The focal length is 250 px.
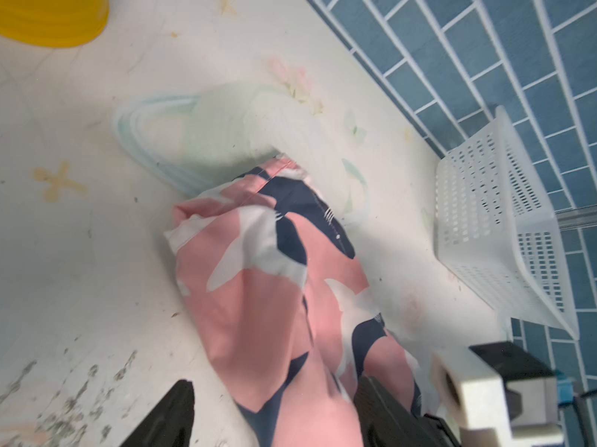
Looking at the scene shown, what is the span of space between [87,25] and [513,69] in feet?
1.649

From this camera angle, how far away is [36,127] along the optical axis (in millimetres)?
132

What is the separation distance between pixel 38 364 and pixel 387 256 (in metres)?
0.331

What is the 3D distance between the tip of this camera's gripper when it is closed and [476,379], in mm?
101

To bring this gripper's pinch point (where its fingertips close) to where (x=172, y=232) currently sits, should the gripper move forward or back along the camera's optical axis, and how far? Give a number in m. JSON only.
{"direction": "forward", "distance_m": 0.052}

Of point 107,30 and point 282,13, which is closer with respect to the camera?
point 107,30

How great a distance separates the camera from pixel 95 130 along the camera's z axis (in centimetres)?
15.1

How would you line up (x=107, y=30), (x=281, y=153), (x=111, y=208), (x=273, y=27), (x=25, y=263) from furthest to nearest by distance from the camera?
(x=273, y=27)
(x=281, y=153)
(x=107, y=30)
(x=111, y=208)
(x=25, y=263)

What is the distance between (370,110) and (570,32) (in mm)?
236

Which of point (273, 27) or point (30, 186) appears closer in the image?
point (30, 186)

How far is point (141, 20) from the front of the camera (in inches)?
7.33

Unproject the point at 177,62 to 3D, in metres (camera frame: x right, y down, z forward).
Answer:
(-0.098, -0.121, 0.198)

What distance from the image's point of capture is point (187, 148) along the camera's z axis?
7.39 inches

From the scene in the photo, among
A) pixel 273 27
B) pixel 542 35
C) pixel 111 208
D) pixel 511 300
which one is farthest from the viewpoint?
pixel 511 300

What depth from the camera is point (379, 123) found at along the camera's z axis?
399mm

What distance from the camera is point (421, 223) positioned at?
41.6 centimetres

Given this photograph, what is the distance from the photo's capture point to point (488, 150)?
417mm

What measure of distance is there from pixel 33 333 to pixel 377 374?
0.242 meters

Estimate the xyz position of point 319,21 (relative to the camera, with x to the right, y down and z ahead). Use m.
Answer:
(0.026, -0.255, 0.353)

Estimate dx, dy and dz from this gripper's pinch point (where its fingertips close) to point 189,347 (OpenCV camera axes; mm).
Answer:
(-65, 23, 65)

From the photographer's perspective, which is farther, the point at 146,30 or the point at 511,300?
the point at 511,300

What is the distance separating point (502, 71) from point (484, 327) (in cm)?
41.1

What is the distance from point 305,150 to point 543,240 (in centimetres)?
57.9

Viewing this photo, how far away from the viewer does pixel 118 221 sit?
0.487ft

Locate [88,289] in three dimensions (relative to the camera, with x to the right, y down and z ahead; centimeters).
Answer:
(-12.0, 3.5, 13.2)

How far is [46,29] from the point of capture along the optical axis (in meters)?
0.136

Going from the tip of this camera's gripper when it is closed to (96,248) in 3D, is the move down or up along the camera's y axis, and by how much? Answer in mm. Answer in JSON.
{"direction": "up", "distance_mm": 41}
